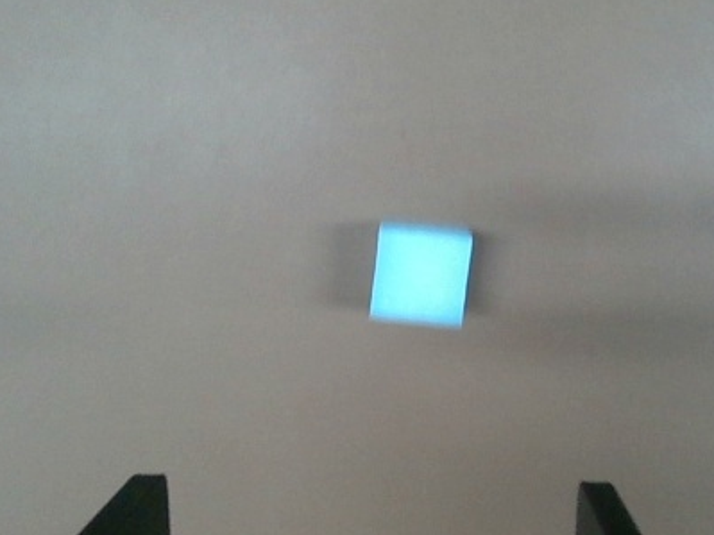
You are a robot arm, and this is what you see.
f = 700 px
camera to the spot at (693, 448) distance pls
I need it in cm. 52.1 centimeters
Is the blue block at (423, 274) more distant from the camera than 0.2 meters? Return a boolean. true
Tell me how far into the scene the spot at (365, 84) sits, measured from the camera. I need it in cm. 49.3 centimeters
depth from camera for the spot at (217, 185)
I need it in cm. 51.1 centimeters
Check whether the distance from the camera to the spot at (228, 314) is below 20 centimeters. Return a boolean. false
